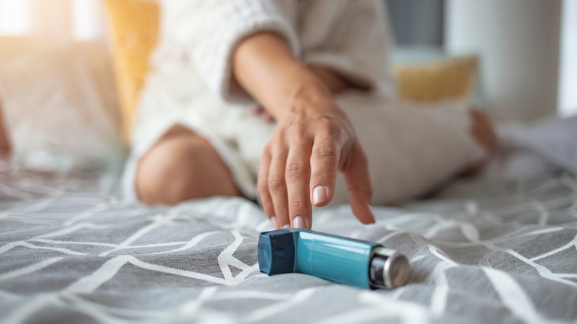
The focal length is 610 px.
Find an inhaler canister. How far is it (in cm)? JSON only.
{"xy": [332, 258], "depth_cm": 33.3}
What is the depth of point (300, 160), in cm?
38.0
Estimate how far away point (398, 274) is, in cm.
32.1
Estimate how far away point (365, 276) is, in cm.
32.1
